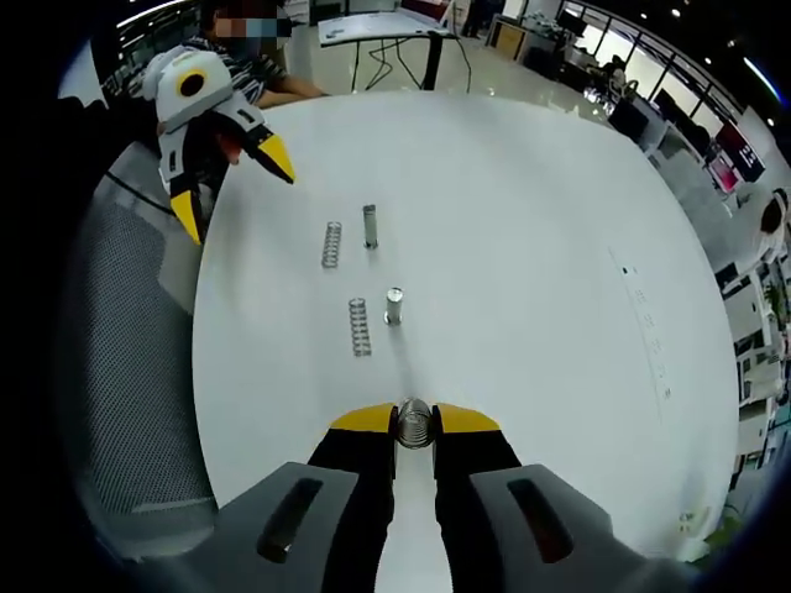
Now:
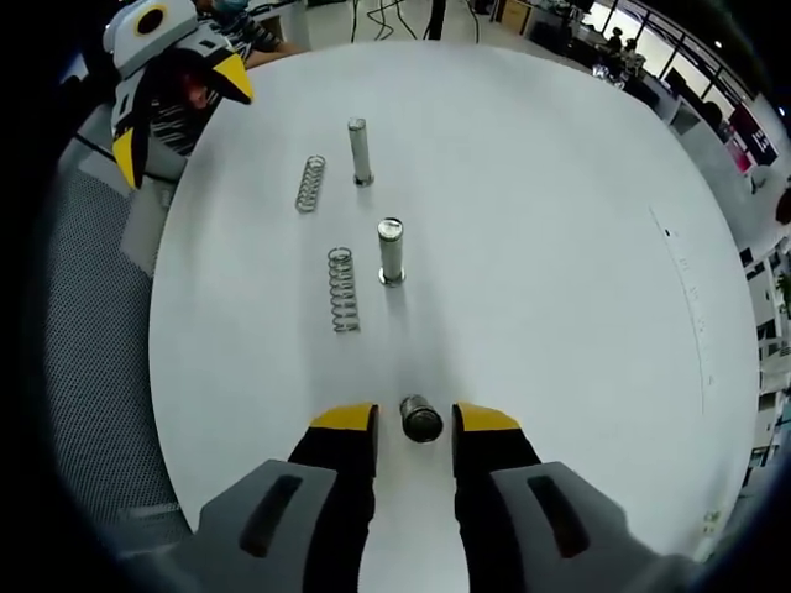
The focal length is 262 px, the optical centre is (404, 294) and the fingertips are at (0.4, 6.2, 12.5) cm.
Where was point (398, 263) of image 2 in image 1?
[398, 313]
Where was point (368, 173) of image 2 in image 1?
[375, 240]
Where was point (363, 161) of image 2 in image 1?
[373, 233]
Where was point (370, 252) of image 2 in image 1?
[377, 300]
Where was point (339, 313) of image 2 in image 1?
[357, 343]
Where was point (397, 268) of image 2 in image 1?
[397, 315]
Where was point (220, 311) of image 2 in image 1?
[262, 340]
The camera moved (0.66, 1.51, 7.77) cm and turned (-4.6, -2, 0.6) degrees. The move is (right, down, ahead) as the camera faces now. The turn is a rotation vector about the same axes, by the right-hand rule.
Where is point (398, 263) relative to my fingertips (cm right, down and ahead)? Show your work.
Match in image 1: (398, 313)
Lens distortion: small
Corrected for the turn = (398, 313) rotated by (4.6, 2, -0.6) degrees = (407, 292)
Disparity in y = 292 - 263 = 29 px
Pixels from centre = 292 - 294 = -2 px
Depth = (focal length * move down - pixels from centre * move ahead) / disparity = (262 * 1.51 - (-2) * 7.77) / 29 = (395.62 - (-15.54)) / 29 = 411.16 / 29 = 14.2 cm
Right of the camera = (x - centre x) * depth / focal length = (398 - 404) * 14.2 / 262 = -0.3 cm
Down from the camera = (y - centre y) * depth / focal length = (263 - 294) * 14.2 / 262 = -1.7 cm
Offset = (right, down, depth) - fingertips = (-0.3, -1.7, 14.2) - (0.4, 6.2, 12.5) = (-0.7, -7.9, 1.7) cm
Between the fingers? no
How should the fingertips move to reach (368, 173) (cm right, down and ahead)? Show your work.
Match in image 1: (375, 240)
Lens distortion: too large to triangulate
Depth by eye ≈ 18.7 cm
Right of the camera ≈ -2.8 cm
Down from the camera ≈ -9.4 cm
Offset = (right, down, depth) - fingertips = (-2.8, -9.4, 18.7) - (0.4, 6.2, 12.5) = (-3.2, -15.6, 6.2) cm
Between the fingers? no
